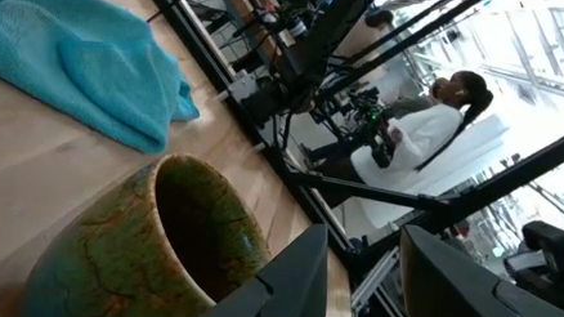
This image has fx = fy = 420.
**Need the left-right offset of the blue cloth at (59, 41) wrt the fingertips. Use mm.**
I'd say 246 mm to the left.

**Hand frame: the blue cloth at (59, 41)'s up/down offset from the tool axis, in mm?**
Just 40 mm up.

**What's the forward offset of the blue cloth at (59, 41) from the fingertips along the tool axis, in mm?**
Something like 275 mm.

